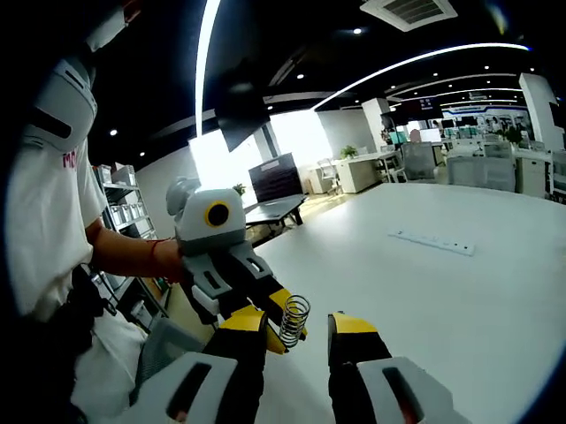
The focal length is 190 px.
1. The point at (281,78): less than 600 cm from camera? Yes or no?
yes
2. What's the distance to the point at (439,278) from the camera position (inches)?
11.9 in
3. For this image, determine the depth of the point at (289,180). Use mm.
955 mm
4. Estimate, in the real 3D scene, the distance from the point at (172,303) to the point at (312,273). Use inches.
90.5 in
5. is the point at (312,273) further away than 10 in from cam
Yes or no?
yes
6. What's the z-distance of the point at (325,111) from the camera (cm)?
478.2 cm
